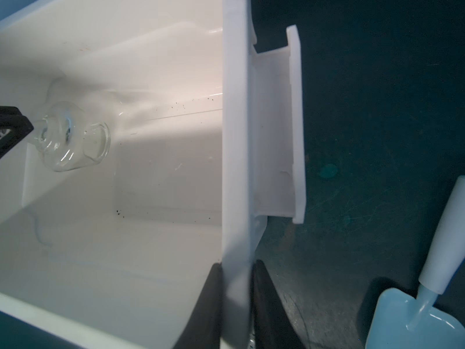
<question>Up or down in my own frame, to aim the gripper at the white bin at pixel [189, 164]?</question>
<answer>It's down.</answer>
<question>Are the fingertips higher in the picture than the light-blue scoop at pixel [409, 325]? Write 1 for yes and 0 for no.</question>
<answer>1.</answer>
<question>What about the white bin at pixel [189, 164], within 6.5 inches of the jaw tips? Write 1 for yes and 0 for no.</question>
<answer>0</answer>
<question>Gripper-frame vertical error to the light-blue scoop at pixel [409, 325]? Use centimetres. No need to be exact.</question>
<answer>You'd move 13 centimetres down.</answer>
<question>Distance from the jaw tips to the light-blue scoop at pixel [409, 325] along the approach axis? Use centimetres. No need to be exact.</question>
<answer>4 centimetres.</answer>
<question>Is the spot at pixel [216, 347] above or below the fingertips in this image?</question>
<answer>The spot at pixel [216, 347] appears below the fingertips in the image.</answer>
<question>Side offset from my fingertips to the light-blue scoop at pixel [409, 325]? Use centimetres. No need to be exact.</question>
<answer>Just about 17 centimetres right.</answer>
